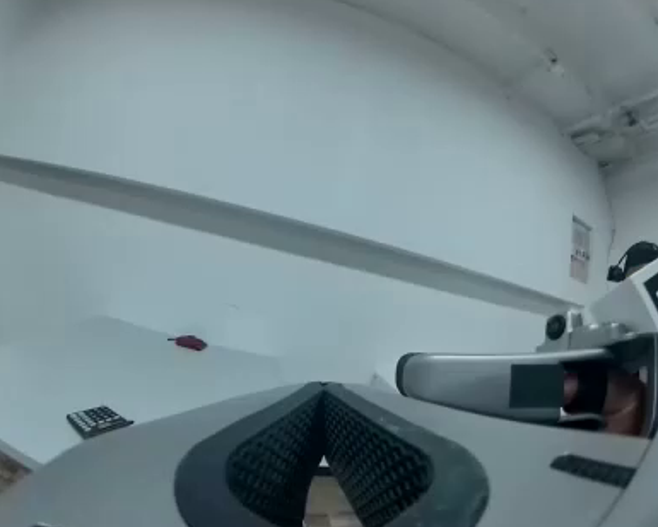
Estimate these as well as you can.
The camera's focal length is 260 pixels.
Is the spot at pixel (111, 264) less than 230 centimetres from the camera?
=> Yes
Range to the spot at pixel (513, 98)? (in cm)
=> 135.8 centimetres
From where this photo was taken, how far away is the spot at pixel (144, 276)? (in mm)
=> 985 millimetres
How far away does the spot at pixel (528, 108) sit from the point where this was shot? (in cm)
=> 139.6 centimetres
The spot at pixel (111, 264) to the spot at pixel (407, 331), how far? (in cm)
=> 145.5 centimetres
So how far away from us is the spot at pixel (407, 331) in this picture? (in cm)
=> 126.7 centimetres
